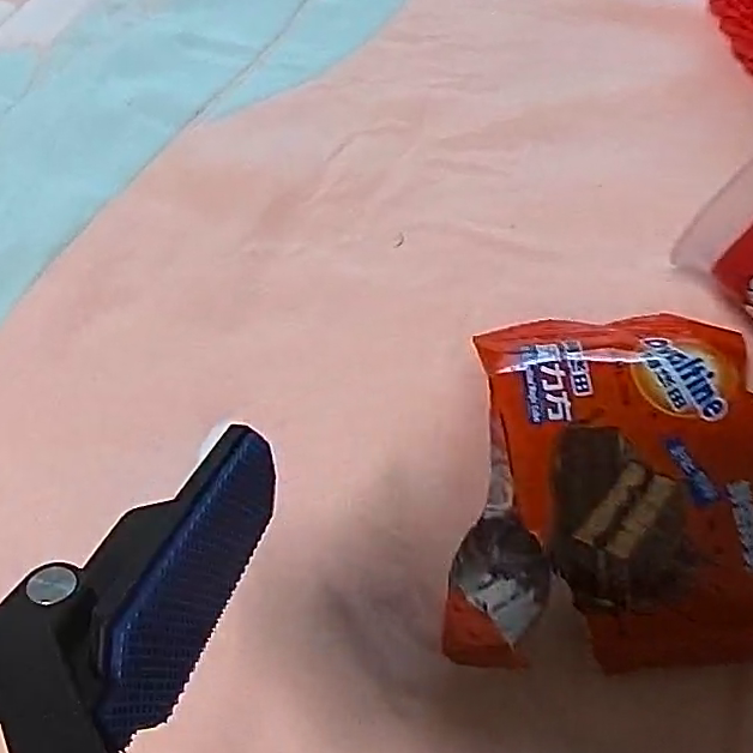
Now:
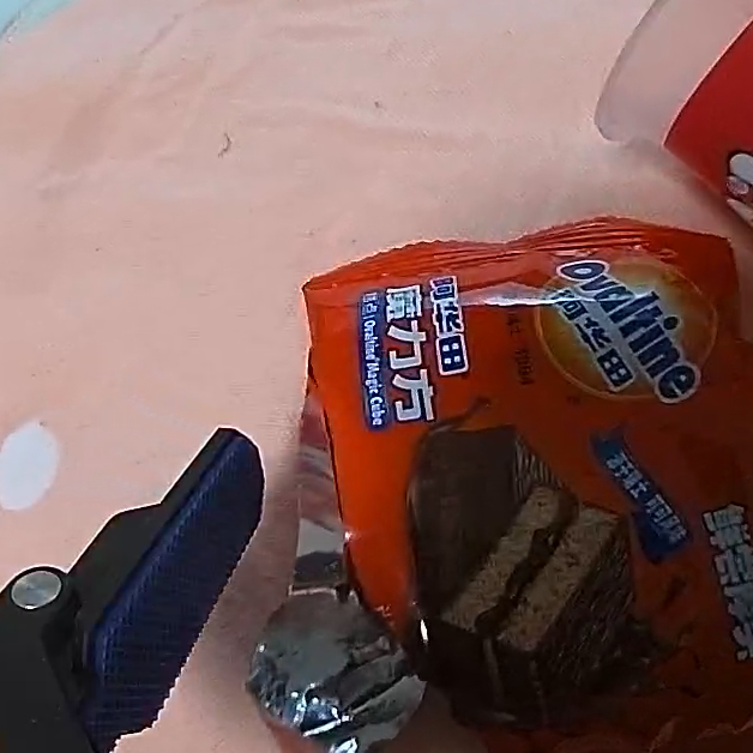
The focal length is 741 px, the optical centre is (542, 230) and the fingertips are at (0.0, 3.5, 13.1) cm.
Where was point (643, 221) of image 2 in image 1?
[687, 317]
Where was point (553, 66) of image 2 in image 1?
[628, 211]
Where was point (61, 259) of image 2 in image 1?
[258, 307]
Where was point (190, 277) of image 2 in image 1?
[375, 328]
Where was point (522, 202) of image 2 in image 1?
[607, 298]
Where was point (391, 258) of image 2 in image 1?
[531, 327]
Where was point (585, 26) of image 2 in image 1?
[651, 185]
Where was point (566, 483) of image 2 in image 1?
[647, 461]
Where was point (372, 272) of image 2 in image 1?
[521, 334]
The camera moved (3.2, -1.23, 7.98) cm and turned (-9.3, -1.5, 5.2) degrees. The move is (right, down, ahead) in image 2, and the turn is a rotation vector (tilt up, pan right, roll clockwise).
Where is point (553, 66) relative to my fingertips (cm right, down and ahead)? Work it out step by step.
Same point in image 1: (628, 211)
Lens distortion: small
With the camera's turn undone = (628, 211) rotated by (9.3, 1.5, -5.2) degrees = (642, 80)
Disparity in x = 642 - 553 = 89 px
Pixels from centre = 642 - 542 = 100 px
Depth = (focal length * move right - pixels from centre * move ahead) / disparity = (741 * 3.2 - 100 * 7.98) / 89 = (2371.2 - 798) / 89 = 1573.2 / 89 = 17.7 cm
Right of the camera = (x - centre x) * depth / focal length = (553 - 542) * 17.7 / 741 = 0.3 cm
Down from the camera = (y - centre y) * depth / focal length = (66 - 230) * 17.7 / 741 = -3.9 cm
Offset = (right, down, depth) - fingertips = (0.3, -3.9, 17.7) - (0.0, 3.5, 13.1) = (0.3, -7.4, 4.6) cm
Is that point where the fingertips would close? no
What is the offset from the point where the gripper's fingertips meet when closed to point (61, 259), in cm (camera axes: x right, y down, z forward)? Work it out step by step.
Same point in image 1: (258, 307)
Lens distortion: too large to triangulate
Estimated depth ≈ 14.7 cm
Right of the camera ≈ -11.3 cm
Down from the camera ≈ 0.7 cm
Offset = (right, down, depth) - fingertips = (-11.3, 0.7, 14.7) - (0.0, 3.5, 13.1) = (-11.3, -2.8, 1.6) cm
Is that point where the fingertips would close? no
